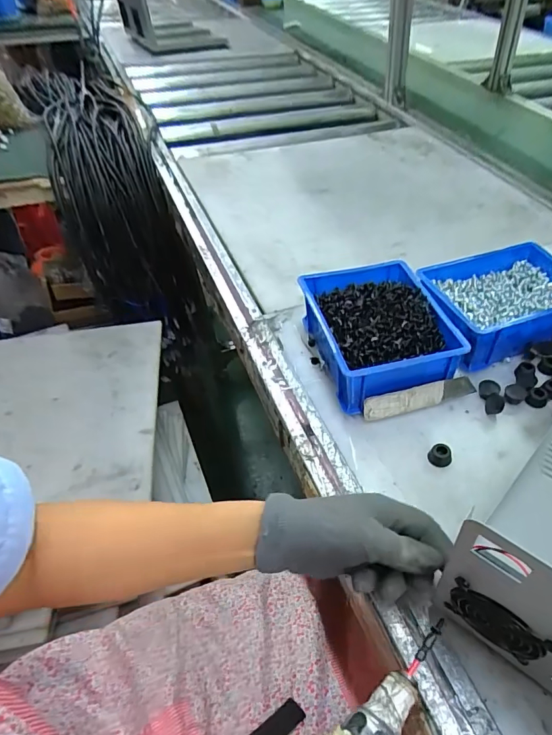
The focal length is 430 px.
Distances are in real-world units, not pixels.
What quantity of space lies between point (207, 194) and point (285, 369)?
54.4 centimetres

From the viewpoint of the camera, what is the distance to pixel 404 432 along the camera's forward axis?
45.3 centimetres

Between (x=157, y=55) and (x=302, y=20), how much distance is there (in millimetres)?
673

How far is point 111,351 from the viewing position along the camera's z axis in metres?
1.02

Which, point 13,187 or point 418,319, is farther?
point 13,187

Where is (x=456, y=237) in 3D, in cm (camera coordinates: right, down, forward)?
(32.3, -21.3, 78.1)

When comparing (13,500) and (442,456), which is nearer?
(13,500)

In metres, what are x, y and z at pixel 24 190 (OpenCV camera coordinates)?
(-0.473, -0.314, 1.052)

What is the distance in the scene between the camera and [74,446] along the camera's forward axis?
0.89 metres

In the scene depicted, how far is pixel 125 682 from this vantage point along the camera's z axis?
0.37 meters

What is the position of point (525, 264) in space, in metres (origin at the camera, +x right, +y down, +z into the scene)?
(0.350, -0.135, 0.594)

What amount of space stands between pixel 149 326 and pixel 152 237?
0.21 m

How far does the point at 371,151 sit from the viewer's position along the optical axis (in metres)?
1.04

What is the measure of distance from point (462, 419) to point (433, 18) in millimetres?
2608

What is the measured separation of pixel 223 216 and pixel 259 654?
2.459ft

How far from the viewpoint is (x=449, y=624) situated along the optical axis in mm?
289

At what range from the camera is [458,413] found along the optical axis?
18.27 inches

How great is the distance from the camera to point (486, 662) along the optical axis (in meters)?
0.27

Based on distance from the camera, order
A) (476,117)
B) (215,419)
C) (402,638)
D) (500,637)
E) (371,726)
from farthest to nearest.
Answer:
(215,419) → (476,117) → (402,638) → (500,637) → (371,726)

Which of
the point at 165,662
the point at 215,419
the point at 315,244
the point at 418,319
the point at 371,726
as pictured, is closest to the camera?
the point at 371,726

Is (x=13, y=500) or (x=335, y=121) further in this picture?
(x=335, y=121)

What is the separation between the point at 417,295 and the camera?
522 mm

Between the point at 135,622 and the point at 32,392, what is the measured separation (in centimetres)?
65.8
